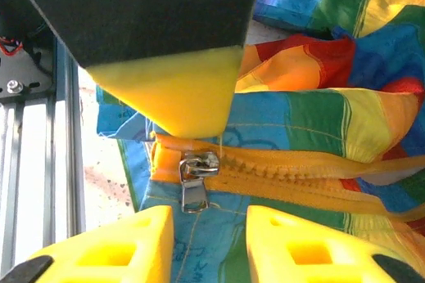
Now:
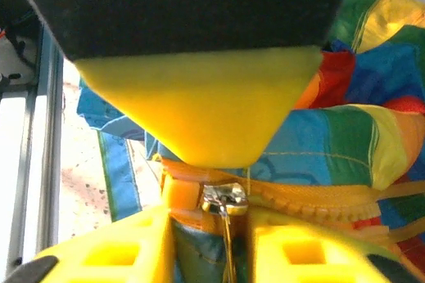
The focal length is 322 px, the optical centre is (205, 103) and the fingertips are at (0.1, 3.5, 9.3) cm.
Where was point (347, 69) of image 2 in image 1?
[347, 55]
